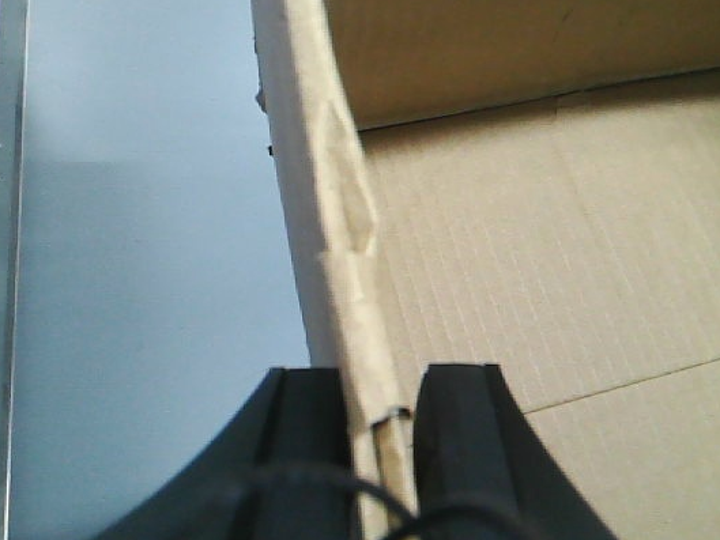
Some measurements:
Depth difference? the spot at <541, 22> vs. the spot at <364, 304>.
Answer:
Around 7.5 in
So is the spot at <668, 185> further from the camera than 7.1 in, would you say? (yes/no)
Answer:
Yes
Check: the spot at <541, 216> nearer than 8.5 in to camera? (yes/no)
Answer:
No
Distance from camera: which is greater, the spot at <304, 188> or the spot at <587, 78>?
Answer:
The spot at <587, 78>
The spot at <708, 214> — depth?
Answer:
Around 13.1 in
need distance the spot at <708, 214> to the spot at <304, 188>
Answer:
Around 11.2 in
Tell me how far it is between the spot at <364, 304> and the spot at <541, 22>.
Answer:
Around 9.3 in
